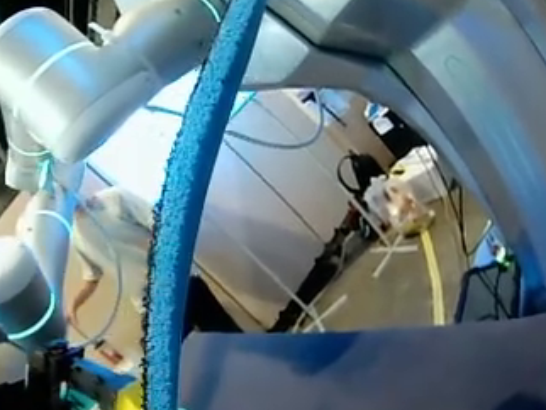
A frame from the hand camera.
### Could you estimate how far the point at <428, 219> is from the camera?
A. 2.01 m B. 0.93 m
A. 2.01 m

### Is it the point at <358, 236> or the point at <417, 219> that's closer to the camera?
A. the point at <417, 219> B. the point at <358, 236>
A. the point at <417, 219>

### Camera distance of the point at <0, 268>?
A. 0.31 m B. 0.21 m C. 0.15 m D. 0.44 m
A. 0.31 m

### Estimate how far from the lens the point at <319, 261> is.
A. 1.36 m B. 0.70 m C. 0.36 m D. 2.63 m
D. 2.63 m

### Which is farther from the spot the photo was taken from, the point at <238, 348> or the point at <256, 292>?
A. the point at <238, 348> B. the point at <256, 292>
B. the point at <256, 292>

